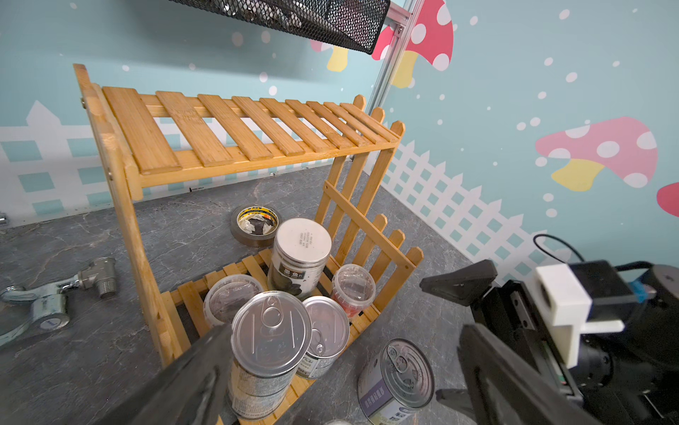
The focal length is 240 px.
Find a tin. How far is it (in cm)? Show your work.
Location: (398, 379)
Opposite edges: (359, 404), (428, 360)
Size in the image = sqrt((428 - 359)**2 + (404 - 360)**2) = 82 px
Real size ~ 10.7 cm
Depth = focal length * real size / size in the image = 240 * 10.7 / 82 = 31.3 cm
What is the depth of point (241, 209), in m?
0.492
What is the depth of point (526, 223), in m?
0.626
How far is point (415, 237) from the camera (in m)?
0.661
